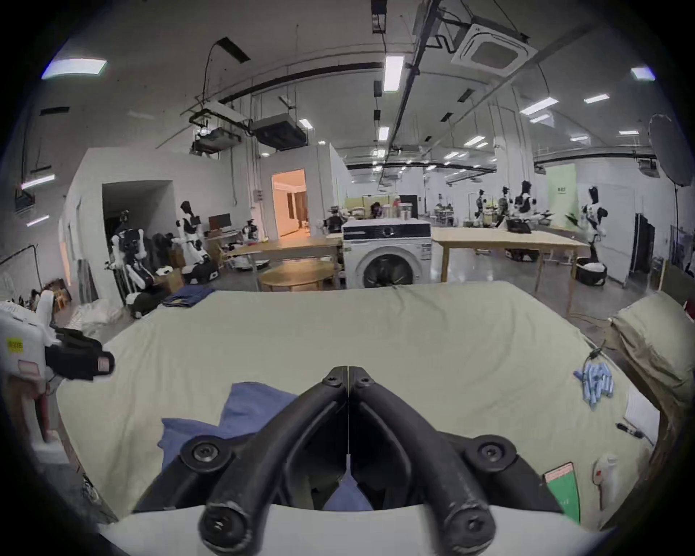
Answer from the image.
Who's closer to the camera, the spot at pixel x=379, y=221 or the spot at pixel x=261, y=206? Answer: spot at pixel x=379, y=221
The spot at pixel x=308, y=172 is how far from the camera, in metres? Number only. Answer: 5.74
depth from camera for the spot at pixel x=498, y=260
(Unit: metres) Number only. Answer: 3.44
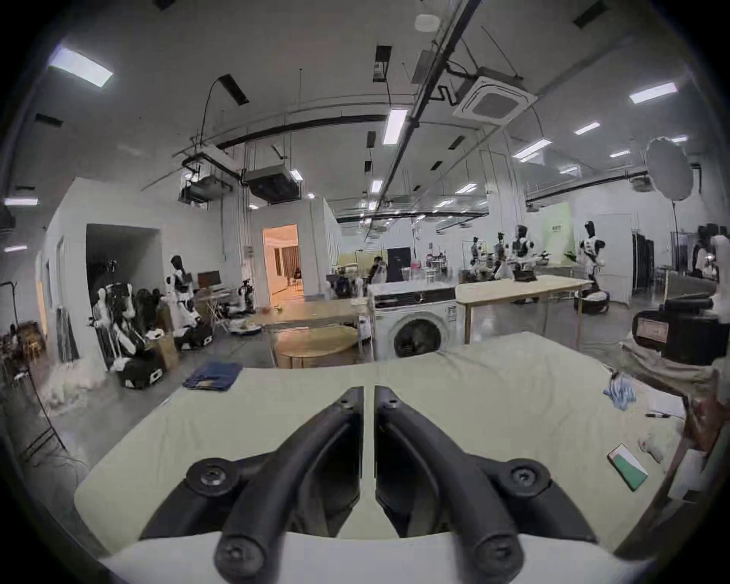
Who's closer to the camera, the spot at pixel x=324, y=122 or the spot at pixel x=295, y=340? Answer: spot at pixel x=295, y=340
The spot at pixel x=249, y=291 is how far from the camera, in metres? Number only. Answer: 3.51
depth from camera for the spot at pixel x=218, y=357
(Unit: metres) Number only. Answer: 2.46
